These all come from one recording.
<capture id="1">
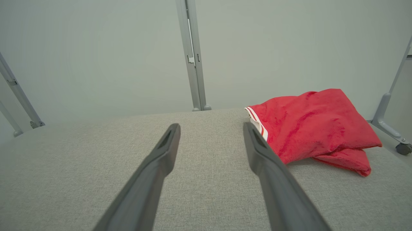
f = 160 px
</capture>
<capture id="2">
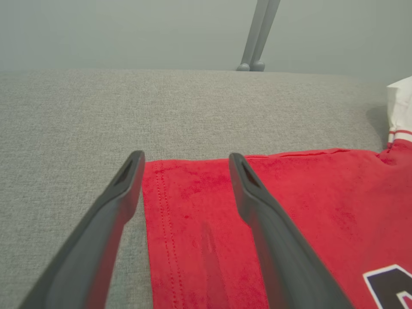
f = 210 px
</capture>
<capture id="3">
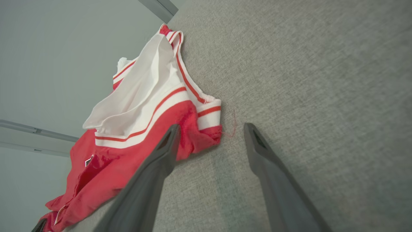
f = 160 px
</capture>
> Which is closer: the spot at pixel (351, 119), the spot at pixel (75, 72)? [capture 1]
Pretty sure it's the spot at pixel (351, 119).
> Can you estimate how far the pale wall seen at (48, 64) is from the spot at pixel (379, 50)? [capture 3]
That's roughly 35.4 inches.
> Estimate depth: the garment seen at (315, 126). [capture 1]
10.5 inches from the camera.
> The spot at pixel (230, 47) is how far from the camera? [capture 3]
It's roughly 5.3 inches from the lens.
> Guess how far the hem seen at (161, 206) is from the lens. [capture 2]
The hem seen at (161, 206) sits about 5.9 inches away.
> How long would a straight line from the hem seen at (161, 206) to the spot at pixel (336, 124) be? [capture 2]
8.8 inches
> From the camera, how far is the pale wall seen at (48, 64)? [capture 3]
It's about 23.6 inches away.
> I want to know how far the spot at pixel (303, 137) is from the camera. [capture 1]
Approximately 10.2 inches.
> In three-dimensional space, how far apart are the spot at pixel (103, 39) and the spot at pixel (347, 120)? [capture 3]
Just about 28.8 inches.
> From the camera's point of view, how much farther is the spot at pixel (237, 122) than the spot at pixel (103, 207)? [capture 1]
The spot at pixel (237, 122) sits 6.7 inches further back.
